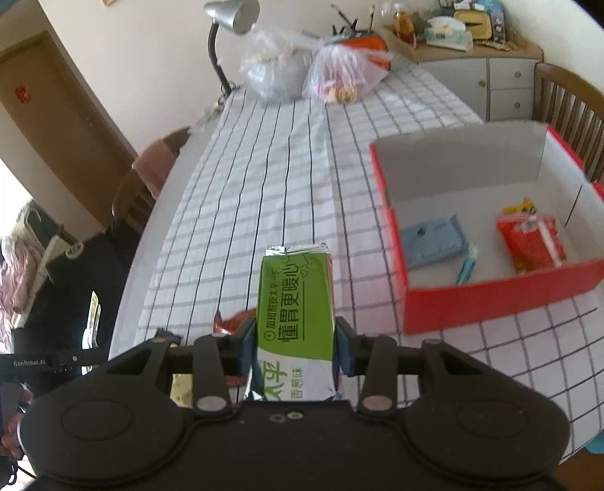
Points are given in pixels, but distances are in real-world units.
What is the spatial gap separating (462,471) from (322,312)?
9.6 centimetres

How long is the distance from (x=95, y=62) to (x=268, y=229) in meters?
1.25

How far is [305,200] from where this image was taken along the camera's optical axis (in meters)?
0.46

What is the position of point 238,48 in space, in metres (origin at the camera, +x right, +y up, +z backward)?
(-0.179, 0.630, -0.666)

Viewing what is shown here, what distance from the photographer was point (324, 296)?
0.13m

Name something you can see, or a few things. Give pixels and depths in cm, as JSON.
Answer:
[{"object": "green packet", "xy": [295, 302], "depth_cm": 13.0}, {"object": "red box", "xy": [491, 295], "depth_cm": 19.3}]

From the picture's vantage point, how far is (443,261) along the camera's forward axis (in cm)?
31.0

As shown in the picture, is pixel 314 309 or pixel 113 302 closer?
pixel 314 309

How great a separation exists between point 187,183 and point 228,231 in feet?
0.88

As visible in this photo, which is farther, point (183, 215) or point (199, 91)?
point (199, 91)

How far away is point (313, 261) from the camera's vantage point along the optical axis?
14.0 cm

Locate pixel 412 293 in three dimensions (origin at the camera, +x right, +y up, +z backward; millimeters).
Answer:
(87, -27, -199)

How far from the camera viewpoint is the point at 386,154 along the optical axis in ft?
1.08

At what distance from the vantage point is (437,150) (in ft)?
1.03

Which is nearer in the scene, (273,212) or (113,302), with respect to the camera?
(273,212)

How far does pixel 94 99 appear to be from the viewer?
180.3cm

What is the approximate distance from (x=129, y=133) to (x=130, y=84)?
0.27 m

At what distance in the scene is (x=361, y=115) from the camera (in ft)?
1.88
